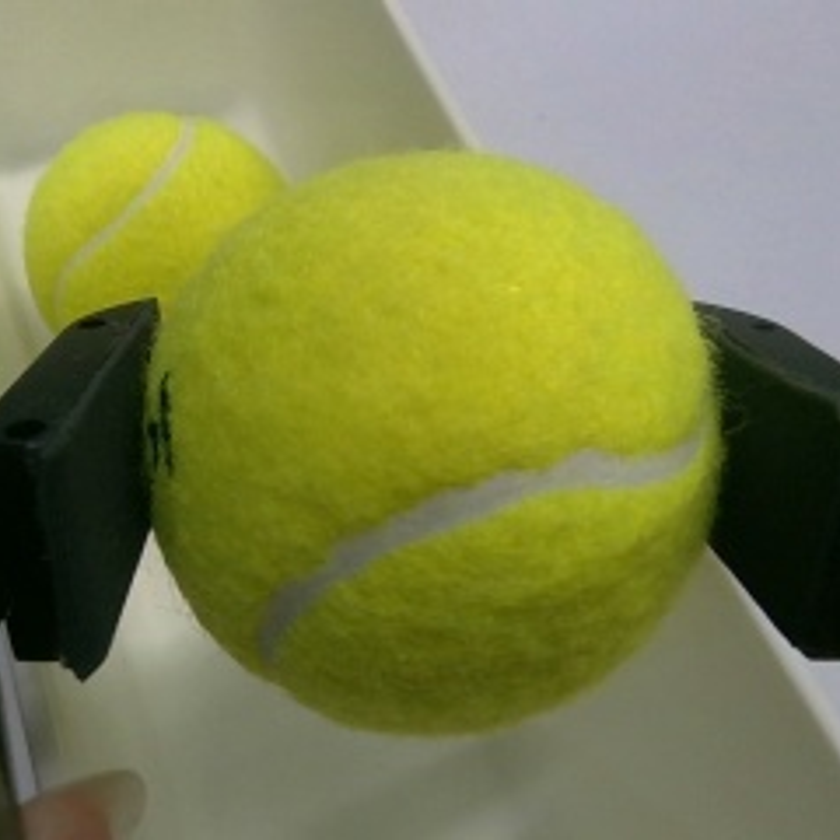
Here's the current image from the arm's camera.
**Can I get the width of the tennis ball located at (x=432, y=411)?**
Approx. 54 mm.

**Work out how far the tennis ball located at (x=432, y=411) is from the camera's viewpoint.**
Approx. 58 mm.

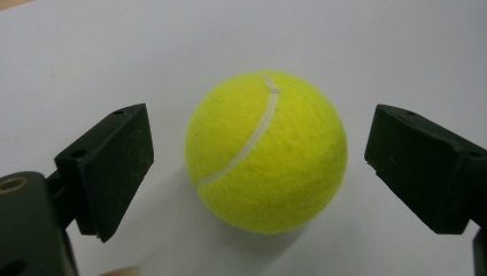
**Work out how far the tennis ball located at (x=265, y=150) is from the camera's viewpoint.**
Approx. 77 mm.

